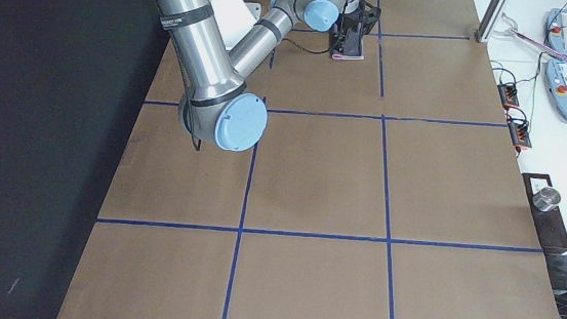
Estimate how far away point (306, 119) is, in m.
1.230
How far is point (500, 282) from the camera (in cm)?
94.3
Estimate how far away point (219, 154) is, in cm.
115.7
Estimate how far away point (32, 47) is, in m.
0.855
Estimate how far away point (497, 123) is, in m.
1.220
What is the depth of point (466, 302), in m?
0.918
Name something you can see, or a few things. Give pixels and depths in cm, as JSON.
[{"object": "metal cup", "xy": [544, 199], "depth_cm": 107.8}]
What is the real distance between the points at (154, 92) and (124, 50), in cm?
17.7
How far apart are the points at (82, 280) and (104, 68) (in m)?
0.612
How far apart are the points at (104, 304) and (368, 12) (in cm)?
100.7
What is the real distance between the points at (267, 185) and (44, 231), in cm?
58.2
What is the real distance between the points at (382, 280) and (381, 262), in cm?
4.5
